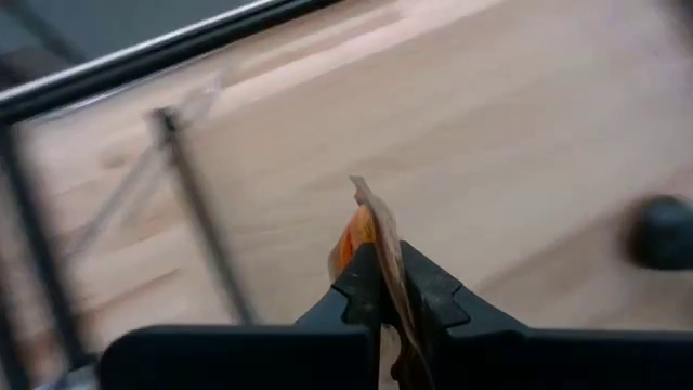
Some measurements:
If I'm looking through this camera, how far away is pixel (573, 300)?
39.7 cm

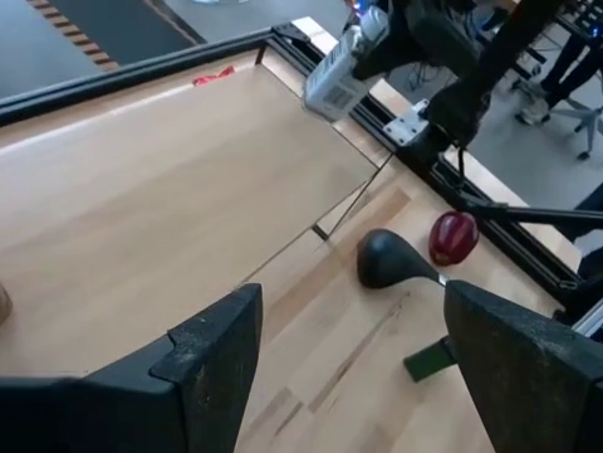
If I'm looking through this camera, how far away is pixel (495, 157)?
245.6 cm

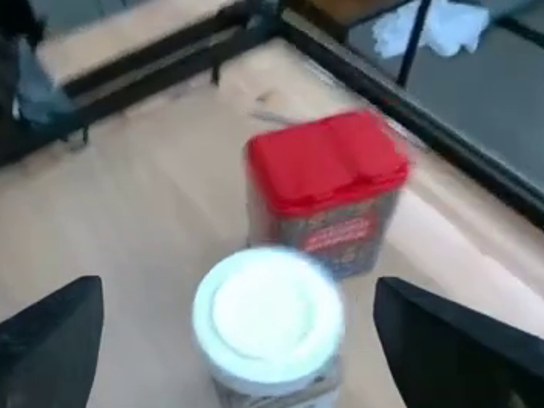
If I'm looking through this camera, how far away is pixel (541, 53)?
192.2 cm

